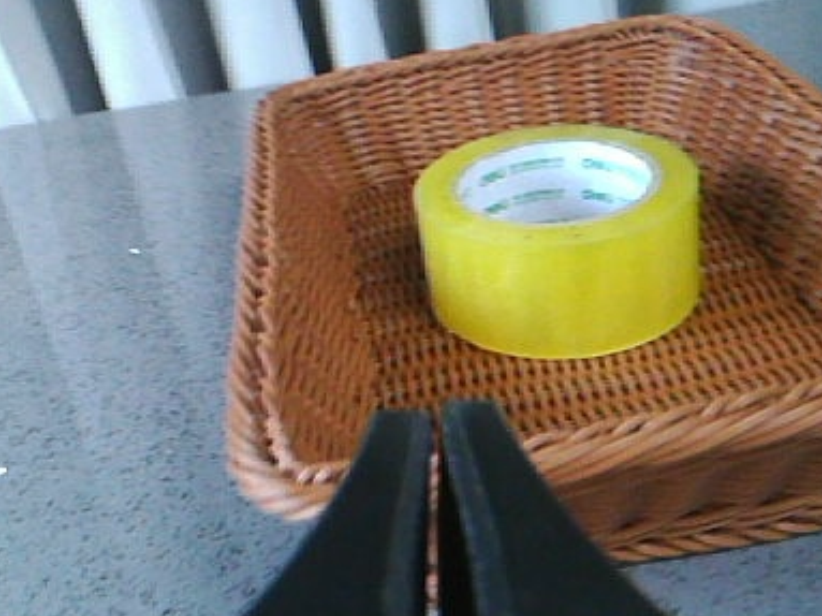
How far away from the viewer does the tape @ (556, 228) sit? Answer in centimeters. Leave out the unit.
37.0
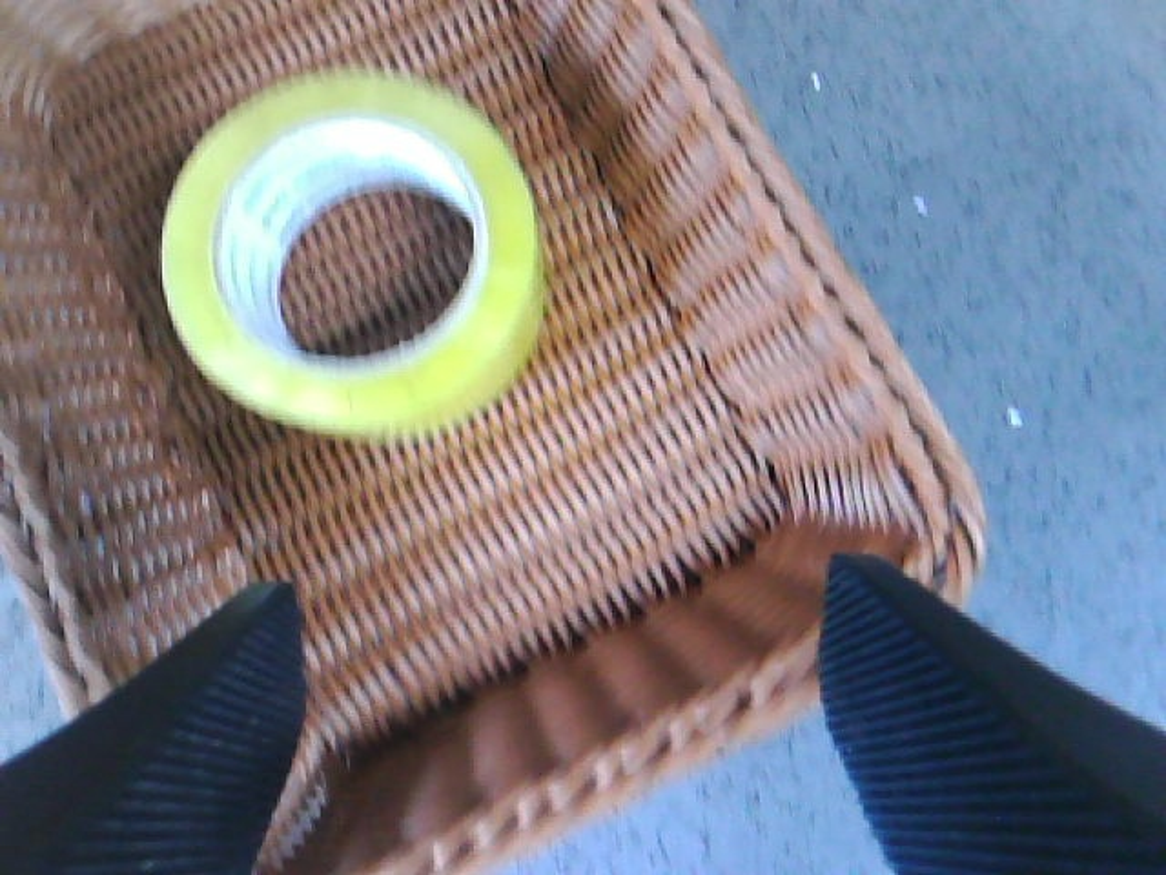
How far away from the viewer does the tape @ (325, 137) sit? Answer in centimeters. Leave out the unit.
27.5
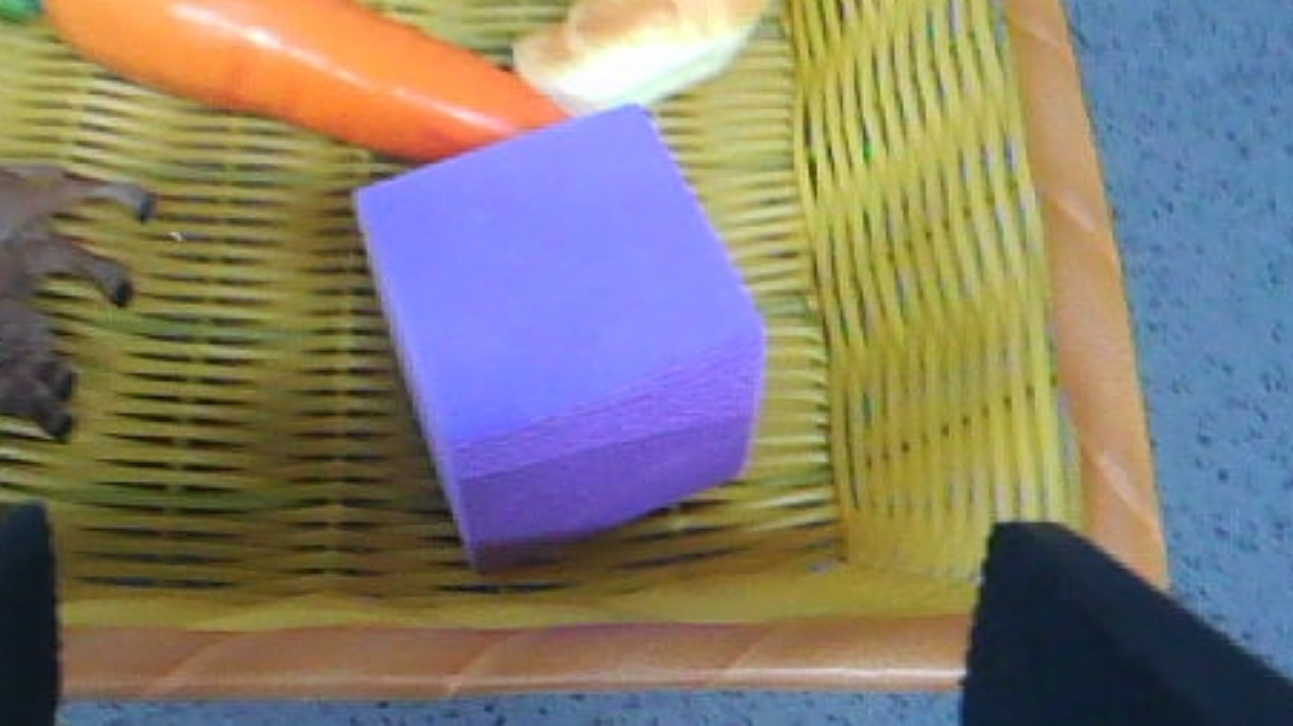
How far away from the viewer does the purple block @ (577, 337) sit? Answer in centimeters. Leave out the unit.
24.3
